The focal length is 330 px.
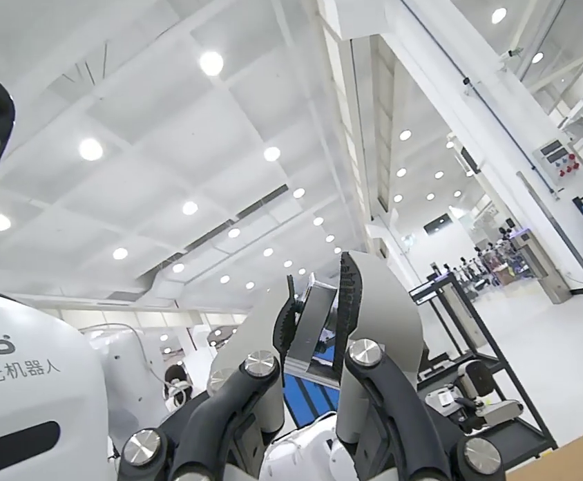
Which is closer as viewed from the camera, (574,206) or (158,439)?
(158,439)

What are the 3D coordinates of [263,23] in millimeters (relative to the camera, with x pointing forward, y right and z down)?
(3348, -275, -2010)

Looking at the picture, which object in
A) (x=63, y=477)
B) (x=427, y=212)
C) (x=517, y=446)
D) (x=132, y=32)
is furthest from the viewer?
(x=427, y=212)

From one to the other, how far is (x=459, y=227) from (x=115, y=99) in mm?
4652

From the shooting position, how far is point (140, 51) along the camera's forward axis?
3.003 m

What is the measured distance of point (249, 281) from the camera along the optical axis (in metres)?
6.710

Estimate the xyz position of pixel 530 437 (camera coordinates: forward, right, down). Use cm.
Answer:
(110.4, 91.1, 75.6)

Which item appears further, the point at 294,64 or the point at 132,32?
the point at 294,64

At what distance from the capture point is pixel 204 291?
6424 mm

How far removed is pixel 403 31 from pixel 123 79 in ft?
8.882

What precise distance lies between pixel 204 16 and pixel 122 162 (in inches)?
65.59

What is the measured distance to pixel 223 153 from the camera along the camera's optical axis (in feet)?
14.133

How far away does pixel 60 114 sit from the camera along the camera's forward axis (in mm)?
3081

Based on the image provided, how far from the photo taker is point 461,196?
5.466m

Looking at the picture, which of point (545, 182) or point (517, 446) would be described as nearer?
point (517, 446)

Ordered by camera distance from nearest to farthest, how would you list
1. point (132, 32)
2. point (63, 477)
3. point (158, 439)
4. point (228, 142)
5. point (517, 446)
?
point (158, 439) < point (63, 477) < point (517, 446) < point (132, 32) < point (228, 142)

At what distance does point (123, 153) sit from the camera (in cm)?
367.9

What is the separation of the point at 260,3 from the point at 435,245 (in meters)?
3.931

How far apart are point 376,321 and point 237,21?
373.5cm

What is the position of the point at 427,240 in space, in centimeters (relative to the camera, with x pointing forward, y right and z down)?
(529.1, 216.6, 3.6)

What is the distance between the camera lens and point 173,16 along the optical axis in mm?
2953

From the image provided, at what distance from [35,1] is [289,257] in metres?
4.971

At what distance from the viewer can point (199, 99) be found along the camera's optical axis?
3622 mm
